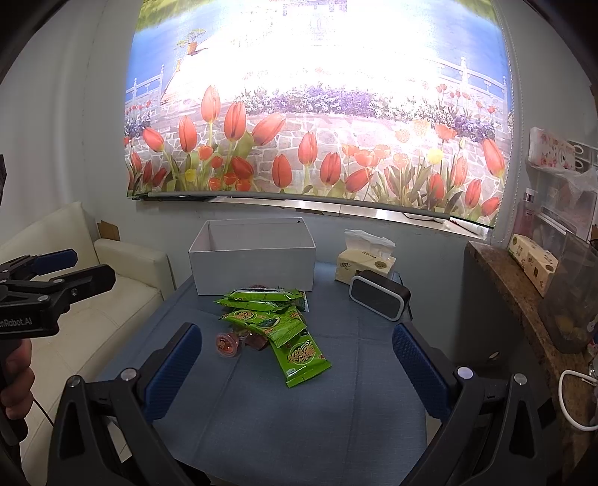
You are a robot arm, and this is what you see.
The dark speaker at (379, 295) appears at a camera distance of 472 millimetres.
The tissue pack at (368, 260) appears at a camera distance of 545 millimetres.
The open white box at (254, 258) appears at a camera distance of 498 millimetres.
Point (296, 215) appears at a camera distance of 748 millimetres.
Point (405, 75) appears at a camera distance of 430 millimetres.
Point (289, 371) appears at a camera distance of 345 millimetres.
